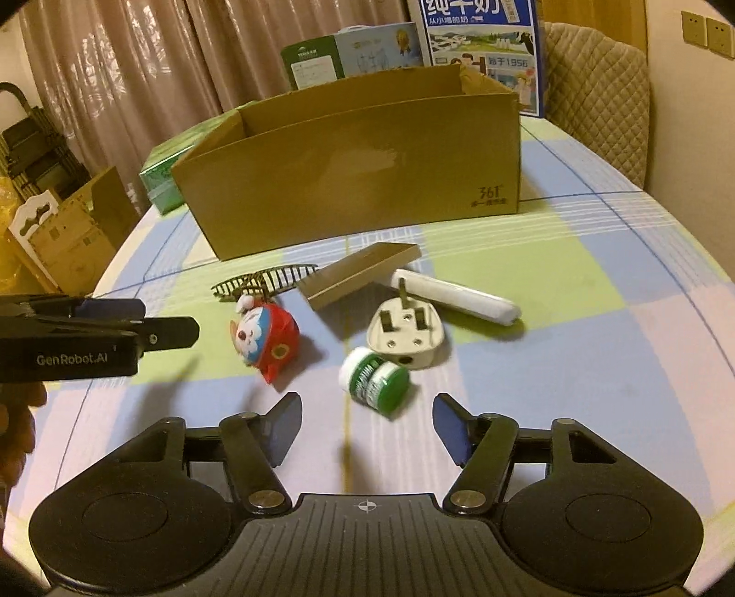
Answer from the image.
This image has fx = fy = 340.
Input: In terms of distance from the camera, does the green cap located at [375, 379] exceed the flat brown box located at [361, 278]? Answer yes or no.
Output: No
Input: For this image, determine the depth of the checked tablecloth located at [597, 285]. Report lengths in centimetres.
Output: Roughly 23.4 cm
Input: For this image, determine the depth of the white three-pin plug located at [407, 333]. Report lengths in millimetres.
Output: Roughly 220 mm
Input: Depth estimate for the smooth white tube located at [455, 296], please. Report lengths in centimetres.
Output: Roughly 21.7 cm
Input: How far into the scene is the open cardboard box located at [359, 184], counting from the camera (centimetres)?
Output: Roughly 29.9 cm
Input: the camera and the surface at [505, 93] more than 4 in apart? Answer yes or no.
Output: Yes
